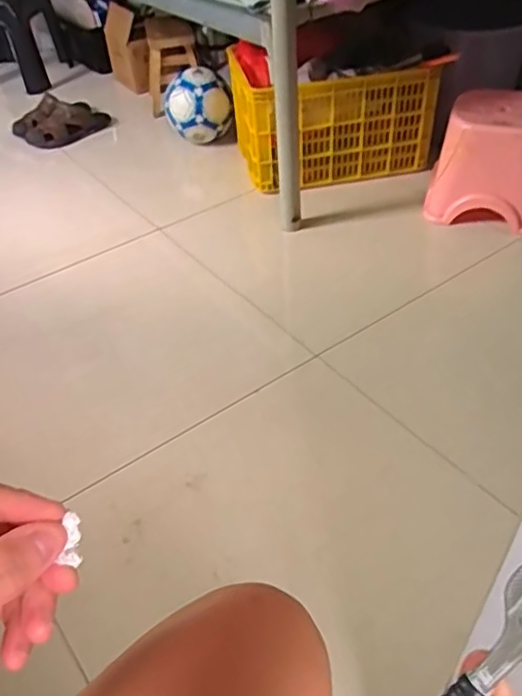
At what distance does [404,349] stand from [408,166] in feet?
2.149

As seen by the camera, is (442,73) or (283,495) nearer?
(283,495)

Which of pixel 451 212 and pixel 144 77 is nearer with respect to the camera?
pixel 451 212

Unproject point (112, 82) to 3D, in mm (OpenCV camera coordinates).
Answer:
(-523, -935, 2213)

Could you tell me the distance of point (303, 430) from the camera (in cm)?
99.8

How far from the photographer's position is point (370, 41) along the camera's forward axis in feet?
4.960

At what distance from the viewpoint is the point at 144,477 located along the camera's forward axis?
93.5 cm

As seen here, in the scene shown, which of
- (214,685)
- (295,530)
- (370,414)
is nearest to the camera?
(214,685)

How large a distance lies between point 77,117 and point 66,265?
73.5 cm

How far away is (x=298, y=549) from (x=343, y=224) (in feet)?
2.902

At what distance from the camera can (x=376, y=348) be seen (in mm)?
1185

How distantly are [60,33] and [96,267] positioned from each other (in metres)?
1.471

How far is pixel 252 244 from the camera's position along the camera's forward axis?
1555 mm

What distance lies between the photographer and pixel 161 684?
0.293m

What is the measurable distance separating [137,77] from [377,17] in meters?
0.953

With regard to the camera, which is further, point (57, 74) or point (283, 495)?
point (57, 74)

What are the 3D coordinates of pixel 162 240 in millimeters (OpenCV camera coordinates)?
(-228, -248, 1432)

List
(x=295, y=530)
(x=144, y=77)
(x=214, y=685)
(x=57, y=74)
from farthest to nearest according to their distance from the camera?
(x=57, y=74) > (x=144, y=77) > (x=295, y=530) > (x=214, y=685)

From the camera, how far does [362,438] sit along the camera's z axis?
3.215 feet

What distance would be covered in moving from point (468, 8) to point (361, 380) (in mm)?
1012

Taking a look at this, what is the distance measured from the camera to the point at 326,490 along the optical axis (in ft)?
3.027

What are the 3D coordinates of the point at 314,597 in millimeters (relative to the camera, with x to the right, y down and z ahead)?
(73, 338, 808)

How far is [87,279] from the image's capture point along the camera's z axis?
1.402 metres
